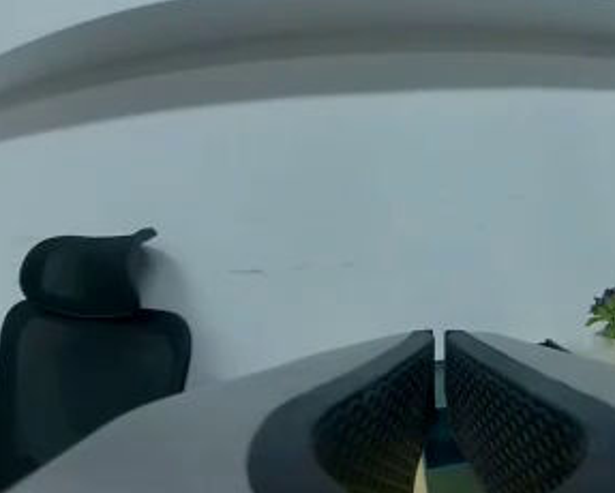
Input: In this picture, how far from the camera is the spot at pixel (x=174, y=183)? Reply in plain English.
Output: Looks like 70.8 cm.
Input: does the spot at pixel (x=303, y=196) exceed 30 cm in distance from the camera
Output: Yep
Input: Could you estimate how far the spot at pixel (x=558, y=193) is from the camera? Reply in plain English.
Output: The spot at pixel (x=558, y=193) sits about 52.2 cm away.
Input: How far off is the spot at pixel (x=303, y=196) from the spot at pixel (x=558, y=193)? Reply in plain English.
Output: I get 52.9 cm.
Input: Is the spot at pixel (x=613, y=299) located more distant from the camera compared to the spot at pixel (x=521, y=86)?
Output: Nope
